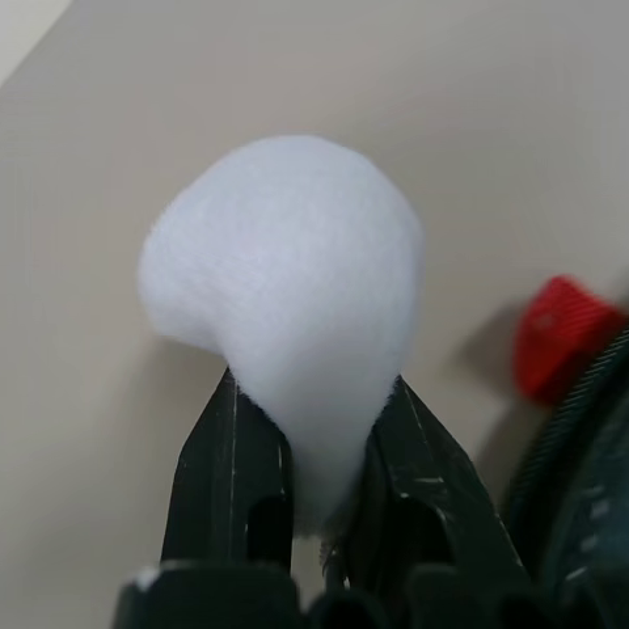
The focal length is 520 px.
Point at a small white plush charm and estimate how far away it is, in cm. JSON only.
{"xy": [279, 265], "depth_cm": 6.5}
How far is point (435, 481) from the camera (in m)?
0.062
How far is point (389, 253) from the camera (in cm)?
6.8
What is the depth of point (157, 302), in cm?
8.2
